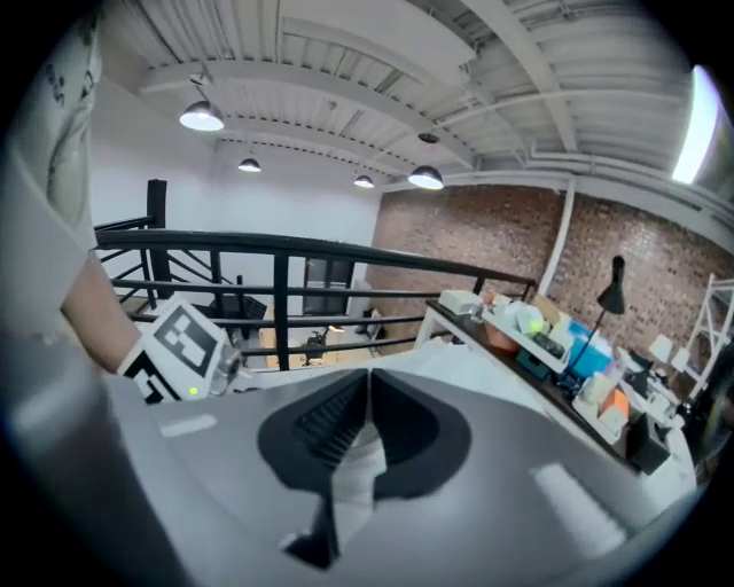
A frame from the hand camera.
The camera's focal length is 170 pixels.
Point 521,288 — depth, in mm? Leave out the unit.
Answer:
2080
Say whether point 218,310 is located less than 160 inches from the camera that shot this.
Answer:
Yes.
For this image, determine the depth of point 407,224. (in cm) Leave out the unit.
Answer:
465.2
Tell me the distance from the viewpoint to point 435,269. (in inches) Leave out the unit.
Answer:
38.6
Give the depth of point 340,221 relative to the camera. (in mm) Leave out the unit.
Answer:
5726
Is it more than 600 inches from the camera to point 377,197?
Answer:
No.
